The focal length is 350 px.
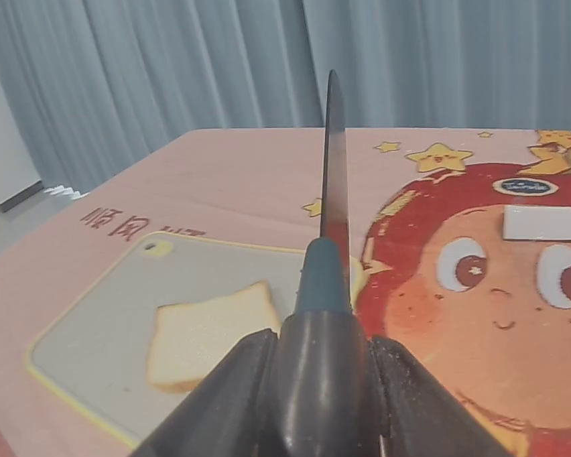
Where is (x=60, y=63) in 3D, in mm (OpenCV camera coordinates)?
(-1330, -885, 1689)

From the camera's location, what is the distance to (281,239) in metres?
0.34

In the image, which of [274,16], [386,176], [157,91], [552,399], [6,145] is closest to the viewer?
[552,399]

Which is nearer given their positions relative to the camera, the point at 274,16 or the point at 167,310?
the point at 167,310

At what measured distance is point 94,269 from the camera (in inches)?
14.44

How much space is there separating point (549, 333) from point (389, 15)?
0.88 m

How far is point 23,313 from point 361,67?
0.97 meters

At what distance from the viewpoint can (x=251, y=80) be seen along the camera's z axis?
1.13 metres

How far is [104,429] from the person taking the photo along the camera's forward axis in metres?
0.21

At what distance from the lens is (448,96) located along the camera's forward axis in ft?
2.85

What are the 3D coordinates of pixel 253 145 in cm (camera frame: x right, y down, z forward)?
(-5.4, -13.5, 56.8)

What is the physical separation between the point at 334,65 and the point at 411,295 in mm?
870

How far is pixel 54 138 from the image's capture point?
224.6cm

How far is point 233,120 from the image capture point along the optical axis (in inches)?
52.08

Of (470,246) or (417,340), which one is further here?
(470,246)

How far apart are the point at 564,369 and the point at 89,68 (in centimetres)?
206.4

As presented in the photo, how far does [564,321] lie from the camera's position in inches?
7.52
